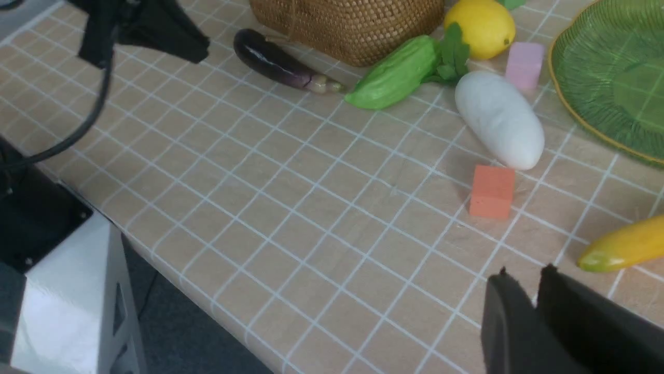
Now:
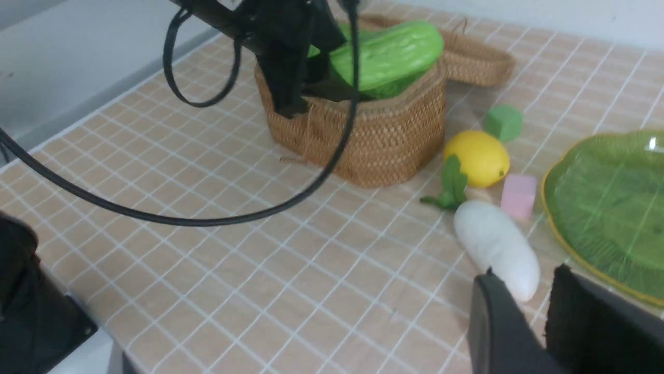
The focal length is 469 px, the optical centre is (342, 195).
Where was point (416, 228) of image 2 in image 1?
[415, 105]
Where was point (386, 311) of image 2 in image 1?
[385, 186]
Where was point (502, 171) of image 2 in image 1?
[507, 39]
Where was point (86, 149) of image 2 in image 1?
[60, 38]
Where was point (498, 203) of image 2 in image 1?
[502, 73]
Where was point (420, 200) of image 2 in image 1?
[418, 76]
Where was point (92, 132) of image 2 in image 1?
[63, 21]
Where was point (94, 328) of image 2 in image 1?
[90, 212]
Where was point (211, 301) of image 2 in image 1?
[206, 184]
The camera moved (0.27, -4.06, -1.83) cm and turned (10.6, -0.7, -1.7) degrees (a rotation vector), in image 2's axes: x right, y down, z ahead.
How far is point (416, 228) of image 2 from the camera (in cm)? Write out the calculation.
Match in image 1: (415, 105)
Lens distortion: small
Corrected for the turn = (415, 105) rotated by (-10.6, 0.7, 1.7) degrees = (421, 195)
Parallax in y = 195 − 228 = -33 px
Pixels from centre = 195 − 195 = 0 px
Depth = (focal length × move down − pixels from centre × move ahead) / parallax = (469 × (-4.06) − 0 × (-1.83)) / (-33) = (-1904.14 − 0) / (-33) = -1904.14 / (-33) = 57.7 cm
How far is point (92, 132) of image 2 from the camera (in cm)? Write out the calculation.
Match in image 1: (63, 21)
Lens distortion: small
Corrected for the turn = (63, 21) rotated by (-10.6, 0.7, 1.7) degrees = (88, 108)
Parallax in y = 108 − 132 = -24 px
Pixels from centre = 108 − 195 = -87 px
Depth = (focal length × move down − pixels from centre × move ahead) / parallax = (469 × (-4.06) − (-87) × (-1.83)) / (-24) = (-1904.14 − 159.21) / (-24) = -2063.35 / (-24) = 86.0 cm
